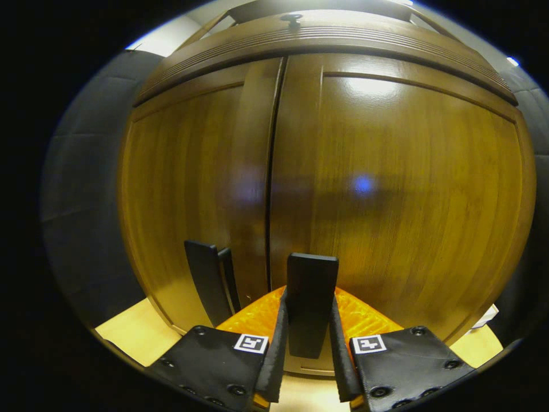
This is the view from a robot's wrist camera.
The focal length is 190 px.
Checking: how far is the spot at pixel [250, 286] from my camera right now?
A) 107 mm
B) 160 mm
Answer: B
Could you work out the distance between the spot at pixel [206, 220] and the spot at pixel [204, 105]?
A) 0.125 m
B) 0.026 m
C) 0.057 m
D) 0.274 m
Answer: A
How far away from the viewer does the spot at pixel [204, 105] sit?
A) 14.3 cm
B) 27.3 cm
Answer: A
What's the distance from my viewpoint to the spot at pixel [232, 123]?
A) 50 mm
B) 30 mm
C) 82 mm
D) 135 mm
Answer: D
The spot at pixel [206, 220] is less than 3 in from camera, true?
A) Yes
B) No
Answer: B
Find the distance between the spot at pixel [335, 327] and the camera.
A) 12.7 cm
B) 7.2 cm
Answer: B
